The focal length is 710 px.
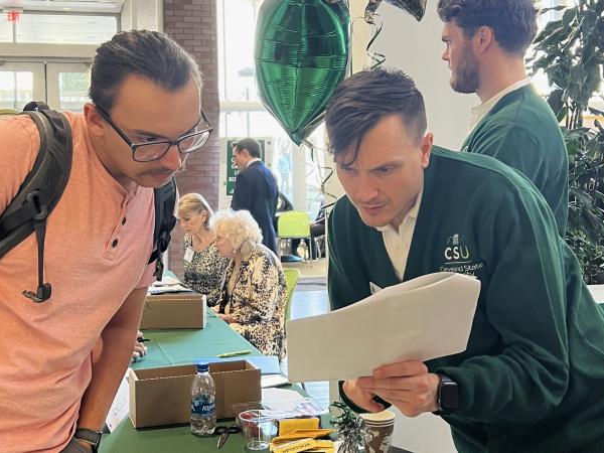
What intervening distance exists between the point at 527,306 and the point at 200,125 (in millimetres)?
662

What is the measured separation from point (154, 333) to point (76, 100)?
20.0 ft

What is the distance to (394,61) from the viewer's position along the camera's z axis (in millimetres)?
2221

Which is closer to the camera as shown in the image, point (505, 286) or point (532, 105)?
point (505, 286)

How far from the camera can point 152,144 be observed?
1227 mm

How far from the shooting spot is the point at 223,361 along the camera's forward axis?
2.15 m

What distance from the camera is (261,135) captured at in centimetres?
1229

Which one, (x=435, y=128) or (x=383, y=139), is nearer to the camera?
(x=383, y=139)

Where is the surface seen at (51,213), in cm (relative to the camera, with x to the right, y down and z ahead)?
(-44, -2, 123)

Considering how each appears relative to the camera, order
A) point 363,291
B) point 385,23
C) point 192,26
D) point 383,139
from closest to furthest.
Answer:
point 383,139 < point 363,291 < point 385,23 < point 192,26

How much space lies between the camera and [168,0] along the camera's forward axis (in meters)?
7.59

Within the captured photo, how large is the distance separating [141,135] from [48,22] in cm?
891

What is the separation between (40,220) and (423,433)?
153 centimetres

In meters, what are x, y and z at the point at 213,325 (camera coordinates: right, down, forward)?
(-0.44, 0.49, 3.50)

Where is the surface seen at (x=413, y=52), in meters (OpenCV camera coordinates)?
(0.35, -0.55, 2.25)

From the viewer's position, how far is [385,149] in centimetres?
110

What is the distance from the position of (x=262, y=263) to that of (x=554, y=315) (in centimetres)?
267

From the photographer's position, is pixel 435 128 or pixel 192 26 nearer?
pixel 435 128

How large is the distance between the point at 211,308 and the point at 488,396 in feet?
10.0

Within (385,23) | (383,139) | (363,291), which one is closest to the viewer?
(383,139)

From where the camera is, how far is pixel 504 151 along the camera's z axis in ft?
4.94

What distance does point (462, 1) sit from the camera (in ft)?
4.61

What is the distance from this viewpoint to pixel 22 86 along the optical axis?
852cm
